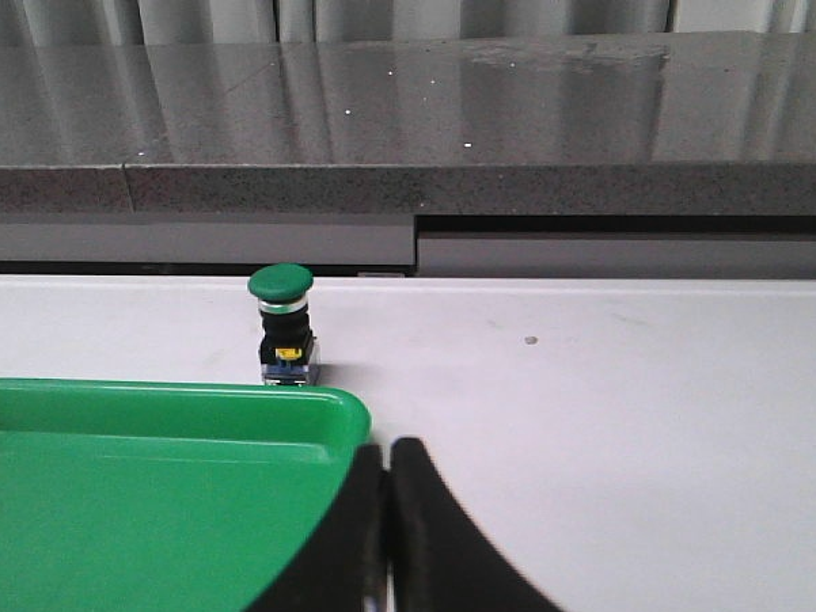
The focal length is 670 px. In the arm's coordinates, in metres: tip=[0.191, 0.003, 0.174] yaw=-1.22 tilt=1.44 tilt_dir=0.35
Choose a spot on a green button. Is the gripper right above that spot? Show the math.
Green button: pixel (280, 284)
Going straight down, the gripper lands: below the image
Gap right in the image: about -0.066 m
Gap up in the image: about 0.259 m
Image right, in the arm's axes = (cos(yaw), sin(yaw)) = (cos(-1.22), sin(-1.22)) = (0.344, -0.939)
Image up, in the arm's axes = (-sin(yaw), cos(yaw)) = (0.939, 0.344)
Move = gap right * image right + gap up * image up = -0.066 * (0.344, -0.939) + 0.259 * (0.939, 0.344) = (0.220, 0.151) m
New position = tip + move = (0.191, 0.003) + (0.220, 0.151) = (0.411, 0.154) m
Length of the move = sqrt(0.220^2 + 0.151^2) = 0.267 m
Lined up (within 0.02 m)? 0.267 >= 0.02, so no
